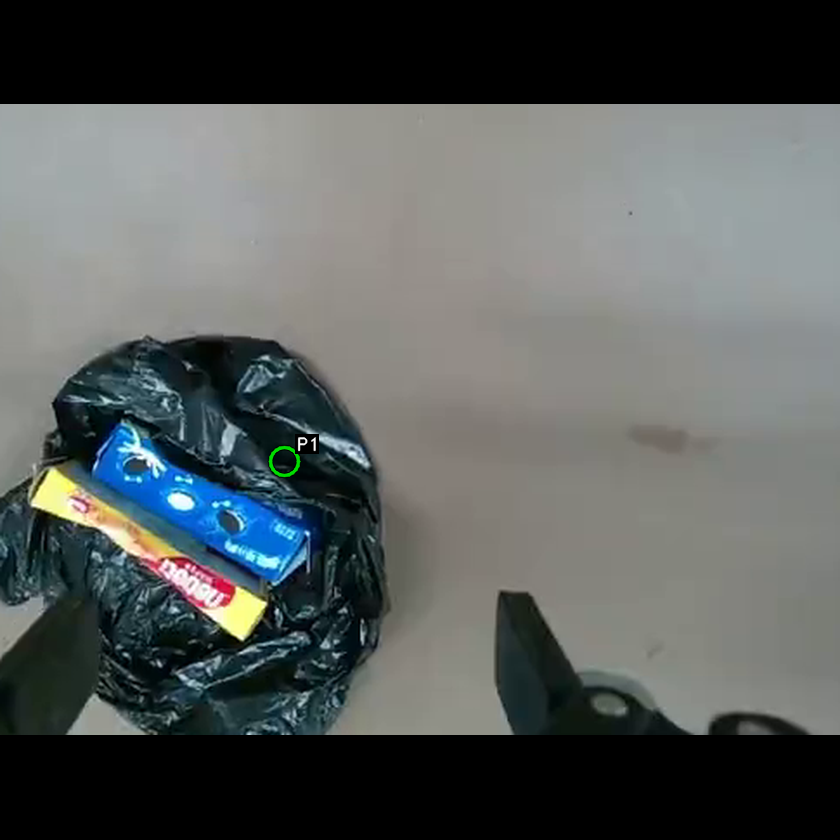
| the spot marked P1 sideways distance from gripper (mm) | 39 left |
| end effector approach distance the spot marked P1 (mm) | 362 |
